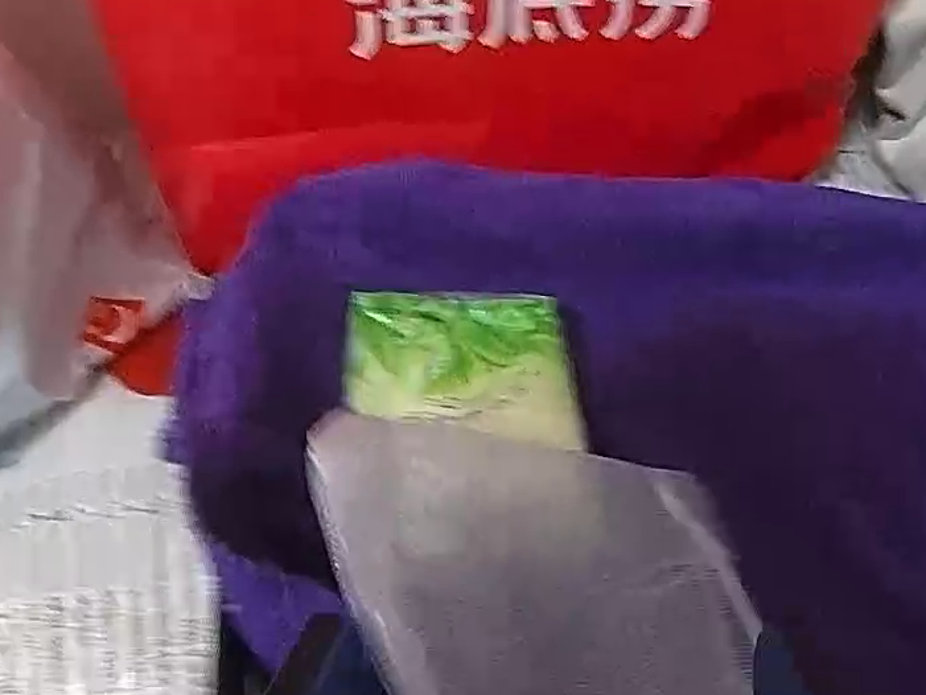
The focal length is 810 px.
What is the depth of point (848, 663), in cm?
19.0
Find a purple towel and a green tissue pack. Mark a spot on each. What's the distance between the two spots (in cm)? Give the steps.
Purple towel: pixel (889, 349), depth ≈ 24.6 cm
Green tissue pack: pixel (460, 371), depth ≈ 19.9 cm
Offset across the image ≈ 13.2 cm
Depth offset = 24.6 − 19.9 = 4.7 cm
Straight-line distance = √(offset across the image² + depth offset²) = √(13.2² + 4.7²) = 14.0 cm
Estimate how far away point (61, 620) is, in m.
0.183
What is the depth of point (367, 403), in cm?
18.8
